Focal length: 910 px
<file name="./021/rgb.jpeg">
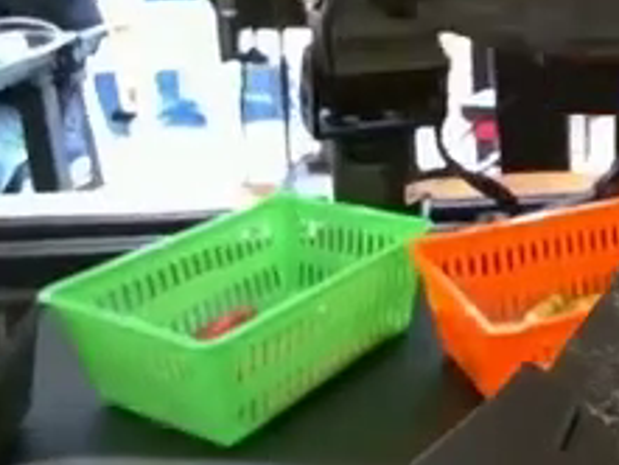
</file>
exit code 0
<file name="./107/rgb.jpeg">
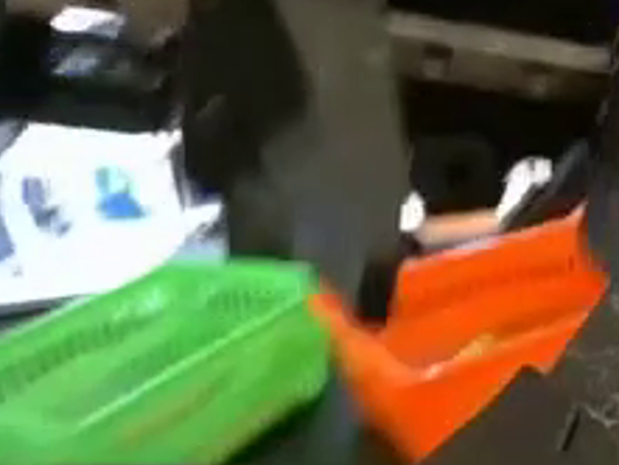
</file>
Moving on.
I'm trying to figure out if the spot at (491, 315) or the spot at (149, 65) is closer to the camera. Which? spot at (149, 65)
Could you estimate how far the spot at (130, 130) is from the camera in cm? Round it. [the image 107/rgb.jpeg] 19
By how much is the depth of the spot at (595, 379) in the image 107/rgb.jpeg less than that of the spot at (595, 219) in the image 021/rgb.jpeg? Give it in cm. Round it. 39
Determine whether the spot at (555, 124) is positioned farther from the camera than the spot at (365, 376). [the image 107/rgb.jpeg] No
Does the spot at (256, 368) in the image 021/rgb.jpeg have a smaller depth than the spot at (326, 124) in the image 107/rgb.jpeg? No
